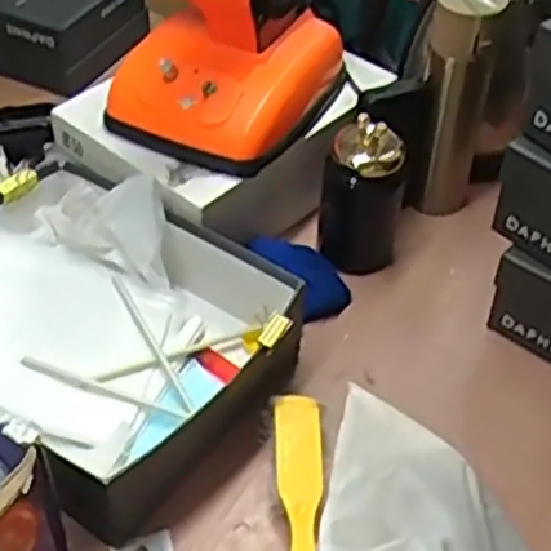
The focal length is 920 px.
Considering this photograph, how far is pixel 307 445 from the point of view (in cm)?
73.9

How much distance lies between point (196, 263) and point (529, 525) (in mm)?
364

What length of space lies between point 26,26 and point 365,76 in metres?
0.418

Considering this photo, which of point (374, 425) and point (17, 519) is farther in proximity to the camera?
point (374, 425)

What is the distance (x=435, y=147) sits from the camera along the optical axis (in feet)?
3.098

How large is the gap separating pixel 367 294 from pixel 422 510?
303 millimetres

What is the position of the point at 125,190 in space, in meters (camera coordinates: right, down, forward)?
(-0.133, -0.076, 0.812)

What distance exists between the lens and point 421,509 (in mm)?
628

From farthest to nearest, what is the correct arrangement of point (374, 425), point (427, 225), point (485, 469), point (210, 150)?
1. point (427, 225)
2. point (210, 150)
3. point (485, 469)
4. point (374, 425)

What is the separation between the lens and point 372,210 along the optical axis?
870 millimetres

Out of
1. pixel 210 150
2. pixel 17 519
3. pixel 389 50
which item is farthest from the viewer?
pixel 389 50

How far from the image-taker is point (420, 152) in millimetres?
953

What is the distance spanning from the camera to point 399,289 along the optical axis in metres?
0.907

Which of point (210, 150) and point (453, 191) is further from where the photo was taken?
point (453, 191)

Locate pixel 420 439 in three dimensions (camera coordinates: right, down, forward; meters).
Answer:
(0.108, 0.123, 0.691)

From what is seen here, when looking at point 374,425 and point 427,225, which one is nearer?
point 374,425

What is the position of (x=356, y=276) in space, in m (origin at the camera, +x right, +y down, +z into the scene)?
(0.080, 0.002, 0.910)

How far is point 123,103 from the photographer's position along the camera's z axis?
2.876 ft

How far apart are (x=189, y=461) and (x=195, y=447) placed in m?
0.014

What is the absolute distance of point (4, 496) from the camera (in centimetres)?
57.9

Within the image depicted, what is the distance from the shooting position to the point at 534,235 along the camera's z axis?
79.0cm

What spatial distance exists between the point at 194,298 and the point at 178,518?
21.2 centimetres

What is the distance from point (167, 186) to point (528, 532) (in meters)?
0.432
